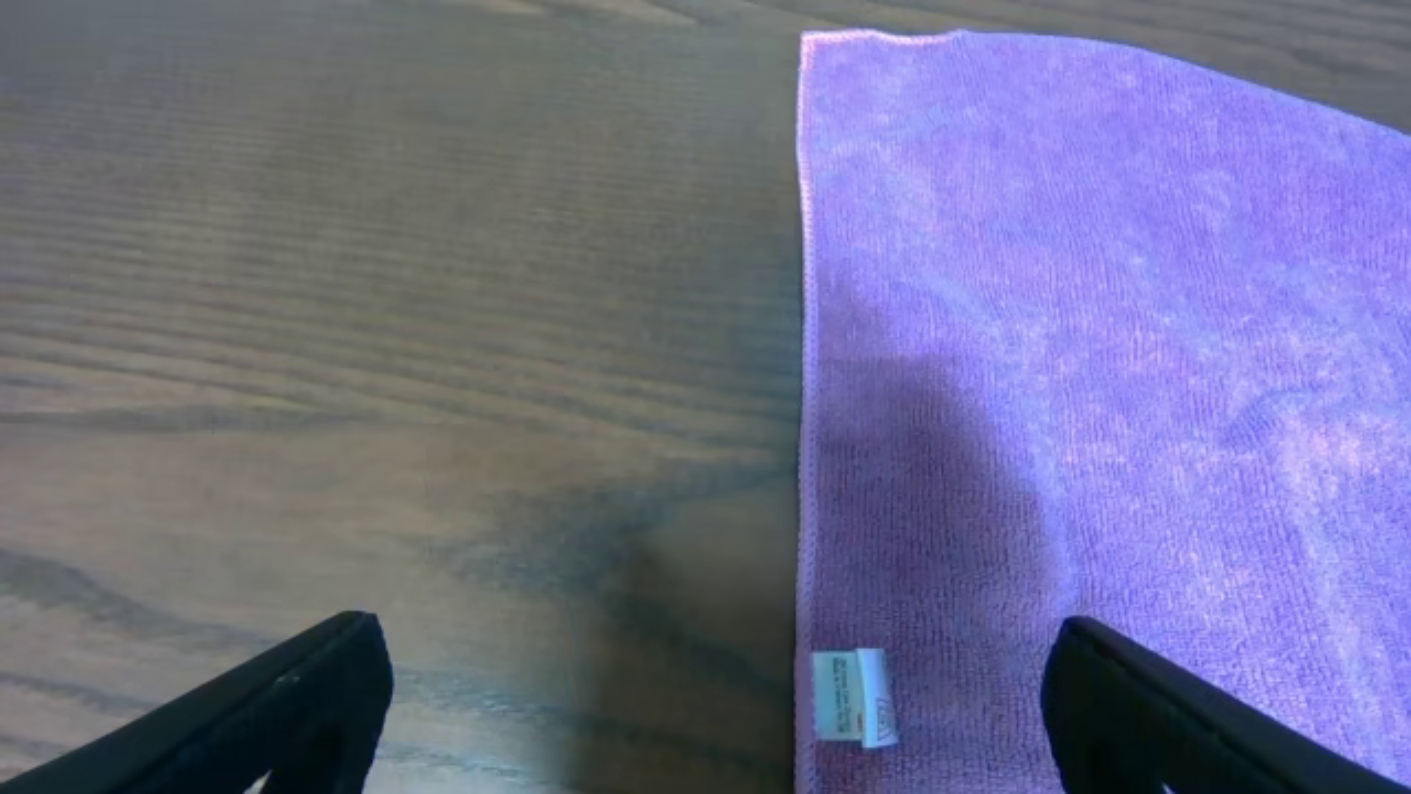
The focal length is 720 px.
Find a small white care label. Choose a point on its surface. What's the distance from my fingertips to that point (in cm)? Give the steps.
Where the fingertips would meet: at (704, 651), depth ≈ 9.5 cm
Small white care label: at (854, 715), depth ≈ 18.1 cm
Forward = object depth - fingertip depth = 18.1 - 9.5 = 8.6 cm
Right of the fingertips ≈ 3.7 cm
Down from the fingertips ≈ 4.7 cm
Distance = √(forward² + right² + down²) = √(8.6² + 3.7² + 4.7²) = 10.5 cm
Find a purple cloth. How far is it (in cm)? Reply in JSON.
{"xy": [1110, 228], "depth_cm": 24.8}
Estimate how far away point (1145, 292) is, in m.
0.237
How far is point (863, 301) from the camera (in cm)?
23.3
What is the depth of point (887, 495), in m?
0.205
